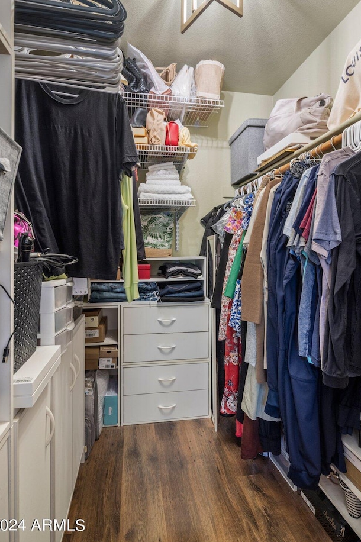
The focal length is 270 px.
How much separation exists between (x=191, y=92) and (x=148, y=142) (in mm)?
510

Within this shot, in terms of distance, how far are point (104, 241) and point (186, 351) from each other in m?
1.24

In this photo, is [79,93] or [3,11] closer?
[3,11]

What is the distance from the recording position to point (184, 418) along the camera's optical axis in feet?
6.66

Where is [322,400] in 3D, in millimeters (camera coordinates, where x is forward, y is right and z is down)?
(1064, 542, 496)

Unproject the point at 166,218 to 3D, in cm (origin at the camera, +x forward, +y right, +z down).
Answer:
(207, -10, -40)

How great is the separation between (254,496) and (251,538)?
0.22 meters

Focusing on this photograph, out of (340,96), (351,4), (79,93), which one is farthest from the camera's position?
(351,4)

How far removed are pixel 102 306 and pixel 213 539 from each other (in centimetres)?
135

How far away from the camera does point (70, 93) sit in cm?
100

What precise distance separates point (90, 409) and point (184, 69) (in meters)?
2.34

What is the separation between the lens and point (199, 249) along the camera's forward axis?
2372mm

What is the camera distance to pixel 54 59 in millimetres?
792

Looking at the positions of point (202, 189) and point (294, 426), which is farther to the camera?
point (202, 189)

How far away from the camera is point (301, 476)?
1.08 meters

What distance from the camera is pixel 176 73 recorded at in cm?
205

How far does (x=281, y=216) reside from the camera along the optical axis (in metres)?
1.17

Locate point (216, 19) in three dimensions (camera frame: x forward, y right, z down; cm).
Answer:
(162, 22, -150)

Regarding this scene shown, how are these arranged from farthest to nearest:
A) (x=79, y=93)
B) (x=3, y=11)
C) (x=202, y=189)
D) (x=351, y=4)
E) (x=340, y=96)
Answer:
1. (x=202, y=189)
2. (x=351, y=4)
3. (x=340, y=96)
4. (x=79, y=93)
5. (x=3, y=11)

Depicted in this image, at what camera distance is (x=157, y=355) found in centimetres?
198

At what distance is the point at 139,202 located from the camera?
188 centimetres

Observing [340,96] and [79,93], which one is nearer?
[79,93]

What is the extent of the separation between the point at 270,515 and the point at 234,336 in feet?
2.69
